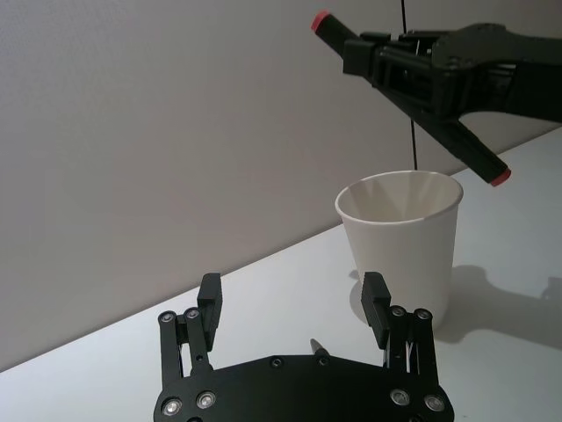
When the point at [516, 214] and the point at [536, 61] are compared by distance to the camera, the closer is the point at [536, 61].
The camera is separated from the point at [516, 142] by 56.7 cm.
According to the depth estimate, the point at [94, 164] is 33.2 cm from the camera.
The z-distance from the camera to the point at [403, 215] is 30.0 cm.
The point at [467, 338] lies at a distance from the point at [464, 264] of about 9.4 cm.
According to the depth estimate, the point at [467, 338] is 26.2 cm from the camera.
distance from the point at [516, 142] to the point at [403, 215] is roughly 40.9 cm
